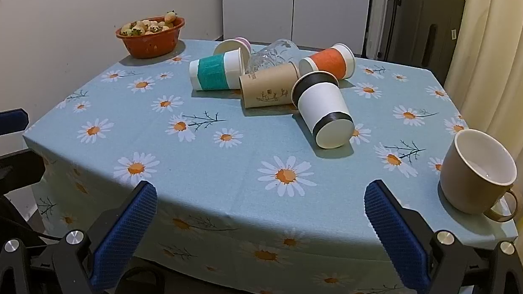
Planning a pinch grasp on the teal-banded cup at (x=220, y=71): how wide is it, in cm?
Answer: Approximately 5.9 cm.
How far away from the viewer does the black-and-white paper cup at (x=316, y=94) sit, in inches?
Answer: Approximately 13.2 in.
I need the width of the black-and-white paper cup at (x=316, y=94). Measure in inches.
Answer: Approximately 2.3 in.
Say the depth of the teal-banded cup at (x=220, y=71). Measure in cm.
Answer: Approximately 42.0 cm.
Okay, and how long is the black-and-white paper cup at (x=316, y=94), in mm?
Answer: Approximately 109 mm.
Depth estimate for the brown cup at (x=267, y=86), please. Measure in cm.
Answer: Approximately 38.1 cm.
